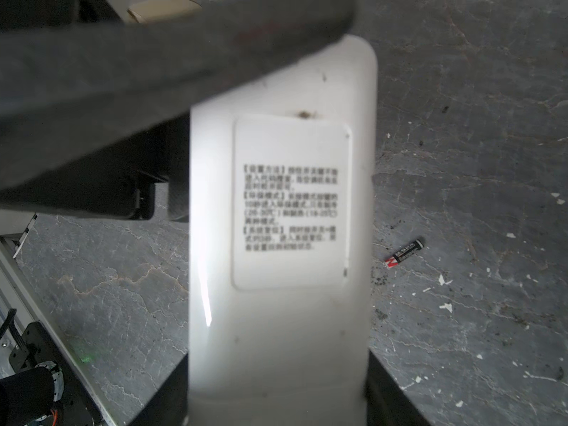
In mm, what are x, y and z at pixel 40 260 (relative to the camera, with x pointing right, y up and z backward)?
(-429, -78, -413)

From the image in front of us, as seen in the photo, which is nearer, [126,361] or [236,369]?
[236,369]

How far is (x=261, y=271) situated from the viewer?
60 mm

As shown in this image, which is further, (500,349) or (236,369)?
(500,349)

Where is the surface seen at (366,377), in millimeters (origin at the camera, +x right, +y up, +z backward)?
(25, -47, -72)

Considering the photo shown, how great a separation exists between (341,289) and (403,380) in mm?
247

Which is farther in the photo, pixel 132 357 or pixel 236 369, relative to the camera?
pixel 132 357

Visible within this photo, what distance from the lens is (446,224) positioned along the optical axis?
0.26 m

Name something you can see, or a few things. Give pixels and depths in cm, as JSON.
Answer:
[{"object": "white oblong plastic remote control", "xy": [279, 313], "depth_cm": 6.2}]

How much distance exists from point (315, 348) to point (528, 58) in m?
0.38

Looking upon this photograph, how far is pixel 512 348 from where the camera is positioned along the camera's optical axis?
0.22 m

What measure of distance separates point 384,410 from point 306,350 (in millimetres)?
24

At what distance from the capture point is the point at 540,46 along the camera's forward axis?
0.26 m

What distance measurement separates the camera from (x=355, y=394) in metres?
0.07

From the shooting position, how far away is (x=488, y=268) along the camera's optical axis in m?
0.24

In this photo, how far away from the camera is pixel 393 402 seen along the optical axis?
6.2cm

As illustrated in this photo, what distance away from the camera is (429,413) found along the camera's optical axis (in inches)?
9.06

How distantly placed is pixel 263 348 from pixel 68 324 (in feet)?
1.55
